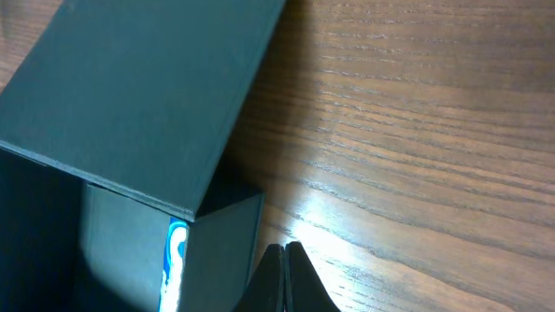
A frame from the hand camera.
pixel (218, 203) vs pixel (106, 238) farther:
Pixel (106, 238).
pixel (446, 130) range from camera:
170 millimetres.
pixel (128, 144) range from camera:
178 millimetres.
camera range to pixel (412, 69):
174 millimetres.
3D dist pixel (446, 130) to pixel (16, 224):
323 millimetres.
